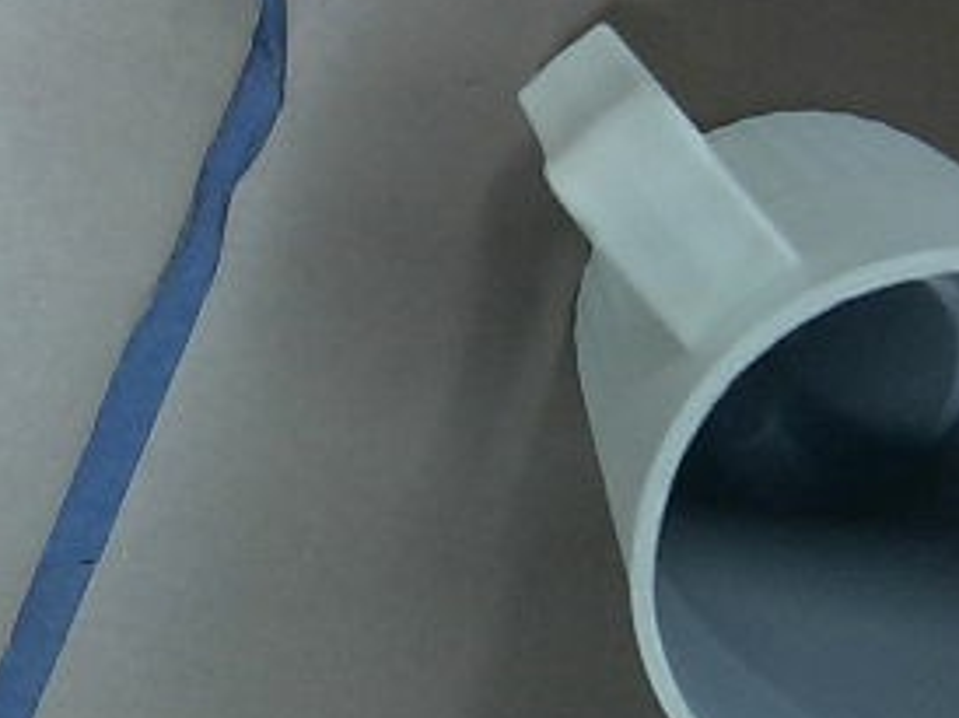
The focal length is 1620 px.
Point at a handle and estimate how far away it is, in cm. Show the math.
Location: (635, 173)
Endpoints: (590, 232), (702, 137)
Size in the image = √((702 - 590)² + (232 - 137)²) = 147 px
Physical size ≈ 1.8 cm
Depth = focal length · physical size / size in the image = 1620 · 1.8 / 147 = 19.8 cm
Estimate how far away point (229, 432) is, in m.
0.300
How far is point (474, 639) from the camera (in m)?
0.314
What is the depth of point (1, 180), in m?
0.284
